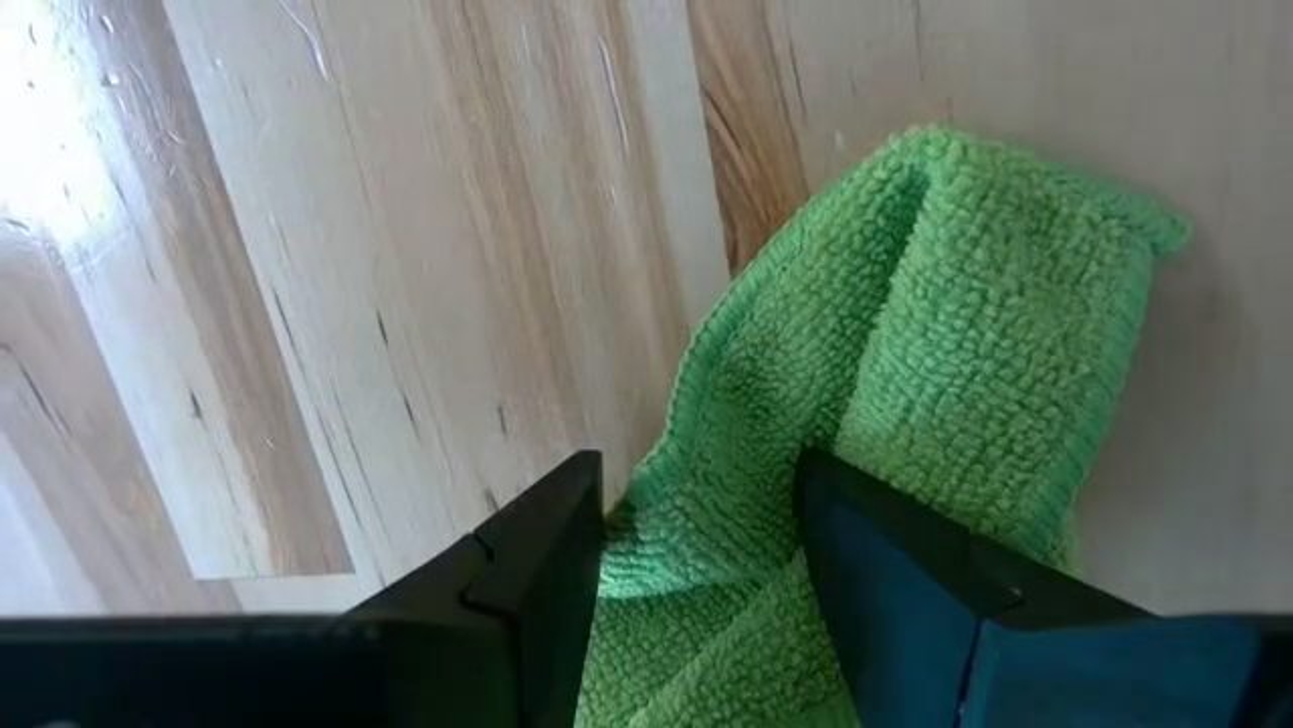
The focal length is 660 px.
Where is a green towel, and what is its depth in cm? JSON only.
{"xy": [914, 342], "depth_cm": 8.9}
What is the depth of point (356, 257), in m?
0.113
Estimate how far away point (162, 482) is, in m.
0.139
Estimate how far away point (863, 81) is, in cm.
8.8
